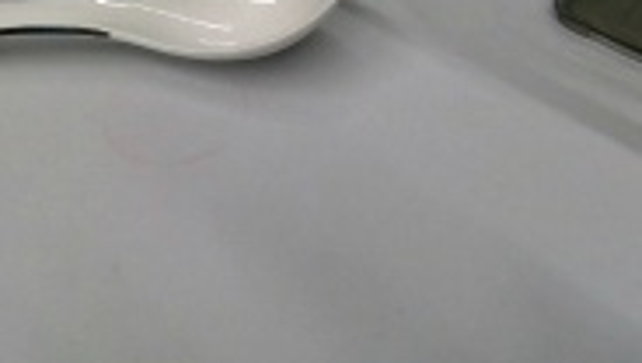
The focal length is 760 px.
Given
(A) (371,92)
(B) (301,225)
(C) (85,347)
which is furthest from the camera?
(A) (371,92)

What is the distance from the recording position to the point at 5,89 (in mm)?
208

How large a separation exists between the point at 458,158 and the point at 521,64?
0.039m

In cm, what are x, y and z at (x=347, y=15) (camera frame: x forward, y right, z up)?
(22.6, 0.7, 4.9)

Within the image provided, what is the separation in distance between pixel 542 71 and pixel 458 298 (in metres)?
0.077

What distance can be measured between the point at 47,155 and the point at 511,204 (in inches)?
4.55

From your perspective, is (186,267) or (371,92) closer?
(186,267)

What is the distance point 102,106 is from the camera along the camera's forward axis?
0.663ft

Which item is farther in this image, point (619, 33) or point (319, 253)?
point (619, 33)

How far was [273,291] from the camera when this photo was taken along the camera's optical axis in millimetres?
165

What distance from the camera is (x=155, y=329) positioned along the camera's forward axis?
15.8 centimetres

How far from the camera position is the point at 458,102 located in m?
0.202

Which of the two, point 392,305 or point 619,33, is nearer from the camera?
point 392,305

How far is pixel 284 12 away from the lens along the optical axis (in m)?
0.206

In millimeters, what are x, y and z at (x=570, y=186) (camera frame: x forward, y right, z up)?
(183, 57, -1)

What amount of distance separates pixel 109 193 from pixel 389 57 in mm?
86

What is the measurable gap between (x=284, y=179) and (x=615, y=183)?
0.077 meters

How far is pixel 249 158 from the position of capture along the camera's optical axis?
7.47 inches

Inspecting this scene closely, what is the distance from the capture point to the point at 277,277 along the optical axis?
16.7cm

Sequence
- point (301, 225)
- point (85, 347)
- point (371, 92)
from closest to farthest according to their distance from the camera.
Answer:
point (85, 347), point (301, 225), point (371, 92)

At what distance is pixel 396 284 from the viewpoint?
6.53 inches

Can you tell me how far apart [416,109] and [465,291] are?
5.5 cm

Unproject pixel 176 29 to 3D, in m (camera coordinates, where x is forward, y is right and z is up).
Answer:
(0.209, -0.041, 0.043)
